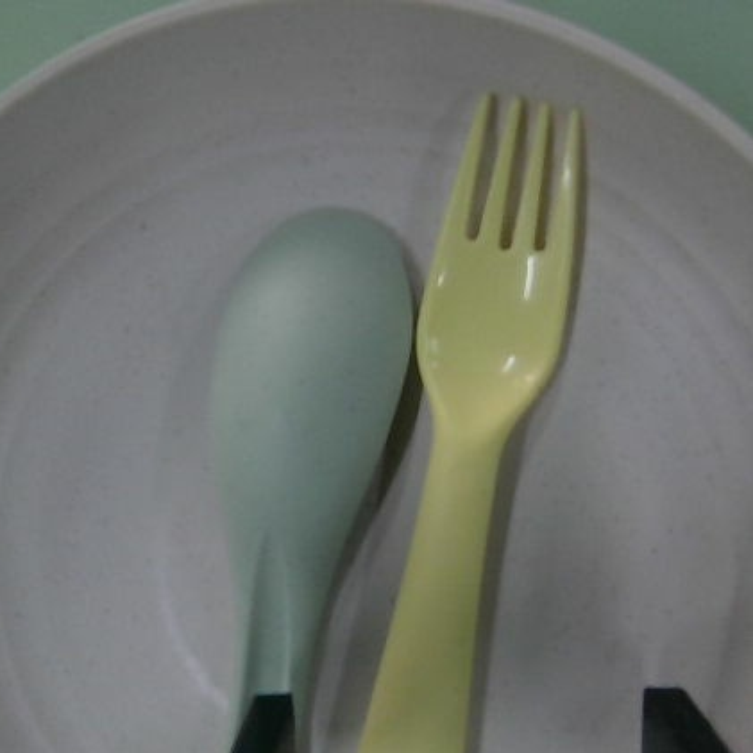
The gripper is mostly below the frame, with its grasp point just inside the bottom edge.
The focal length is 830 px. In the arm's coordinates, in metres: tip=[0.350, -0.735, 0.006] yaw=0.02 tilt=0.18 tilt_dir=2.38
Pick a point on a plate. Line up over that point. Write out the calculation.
Plate: at (728, 528)
Where the gripper would land: (466, 731)
Gap right in the picture ≈ 0.048 m
Gap up in the picture ≈ 0.039 m
Picture right, in the arm's axes = (cos(yaw), sin(yaw)) = (cos(0.02), sin(0.02)) = (1.000, 0.020)
Picture up, in the arm's axes = (-sin(yaw), cos(yaw)) = (-0.020, 1.000)
Move = gap right × picture right + gap up × picture up = 0.048 × (1.000, 0.020) + 0.039 × (-0.020, 1.000) = (0.047, 0.040) m
Target = tip + move = (0.350, -0.735) + (0.047, 0.040) = (0.397, -0.695) m
Length of the move = √(0.047² + 0.040²) = 0.062 m
Already lined up (within 0.02 m)? 0.062 ≥ 0.02, so no
